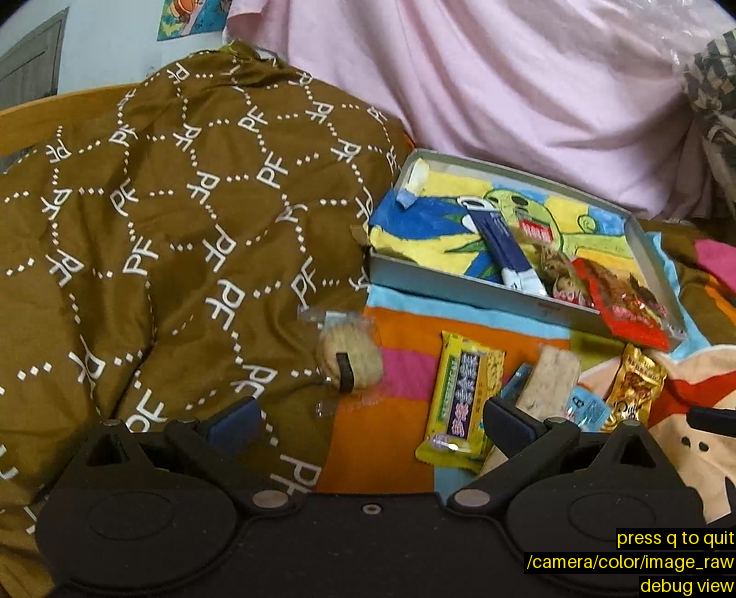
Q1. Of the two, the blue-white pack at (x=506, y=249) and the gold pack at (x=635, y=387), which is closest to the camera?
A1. the gold pack

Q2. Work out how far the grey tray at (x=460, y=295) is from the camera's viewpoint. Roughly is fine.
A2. 30 centimetres

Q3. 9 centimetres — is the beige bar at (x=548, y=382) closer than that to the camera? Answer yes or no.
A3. no

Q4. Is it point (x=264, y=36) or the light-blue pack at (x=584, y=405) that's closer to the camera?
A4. the light-blue pack at (x=584, y=405)

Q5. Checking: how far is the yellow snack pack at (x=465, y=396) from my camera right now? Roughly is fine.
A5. 24 centimetres

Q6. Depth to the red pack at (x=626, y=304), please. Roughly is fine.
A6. 27 centimetres

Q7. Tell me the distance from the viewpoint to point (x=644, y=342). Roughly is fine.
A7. 24 centimetres

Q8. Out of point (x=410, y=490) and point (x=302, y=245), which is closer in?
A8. point (x=410, y=490)

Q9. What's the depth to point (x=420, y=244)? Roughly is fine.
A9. 36 centimetres

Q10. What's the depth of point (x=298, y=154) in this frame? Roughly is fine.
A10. 31 centimetres

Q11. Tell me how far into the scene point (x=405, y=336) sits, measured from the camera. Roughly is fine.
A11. 28 centimetres

